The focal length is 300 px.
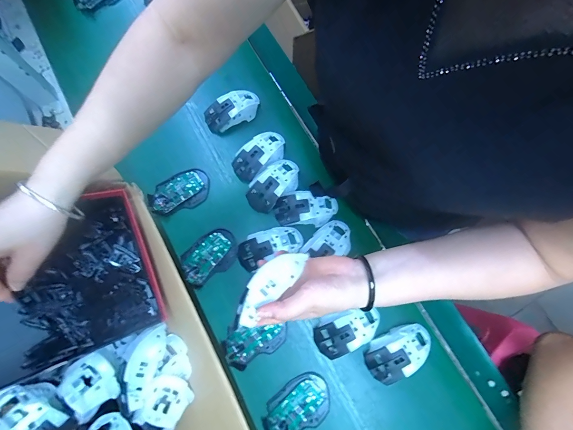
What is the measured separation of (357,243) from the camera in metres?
0.574

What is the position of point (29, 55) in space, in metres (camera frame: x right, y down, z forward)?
(-0.572, -0.355, 0.664)

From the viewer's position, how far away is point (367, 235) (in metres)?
0.574

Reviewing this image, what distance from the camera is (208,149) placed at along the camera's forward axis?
0.594m

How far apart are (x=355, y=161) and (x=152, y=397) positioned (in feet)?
1.335

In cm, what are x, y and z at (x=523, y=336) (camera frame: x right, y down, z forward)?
(61.2, 31.4, 76.9)

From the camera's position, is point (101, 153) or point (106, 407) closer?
point (101, 153)

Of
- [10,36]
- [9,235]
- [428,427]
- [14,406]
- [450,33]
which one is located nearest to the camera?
[450,33]

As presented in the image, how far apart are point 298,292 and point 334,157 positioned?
217 millimetres

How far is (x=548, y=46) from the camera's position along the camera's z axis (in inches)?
6.23

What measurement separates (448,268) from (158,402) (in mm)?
393

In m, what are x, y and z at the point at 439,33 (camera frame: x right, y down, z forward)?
(0.094, -0.112, 0.184)

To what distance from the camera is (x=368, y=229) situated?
0.576 m

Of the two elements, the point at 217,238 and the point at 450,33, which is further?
the point at 217,238

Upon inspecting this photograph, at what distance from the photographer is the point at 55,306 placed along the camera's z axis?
1.275ft

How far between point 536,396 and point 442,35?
20.92 inches

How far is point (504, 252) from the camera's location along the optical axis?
0.985ft

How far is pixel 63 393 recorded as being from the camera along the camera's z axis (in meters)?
0.363

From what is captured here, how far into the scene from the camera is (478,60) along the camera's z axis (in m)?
0.182

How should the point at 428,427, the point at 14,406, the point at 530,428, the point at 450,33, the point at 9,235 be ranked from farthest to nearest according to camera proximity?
the point at 428,427 → the point at 530,428 → the point at 14,406 → the point at 9,235 → the point at 450,33

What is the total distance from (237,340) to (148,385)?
0.493ft
